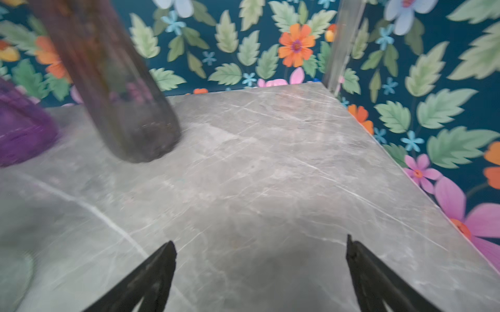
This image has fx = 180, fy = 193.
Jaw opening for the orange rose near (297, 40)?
Roughly 77 millimeters
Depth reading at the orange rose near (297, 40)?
Roughly 412 millimeters
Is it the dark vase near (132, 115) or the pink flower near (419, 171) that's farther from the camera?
The pink flower
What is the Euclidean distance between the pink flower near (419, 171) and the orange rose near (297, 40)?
Roughly 349 millimeters
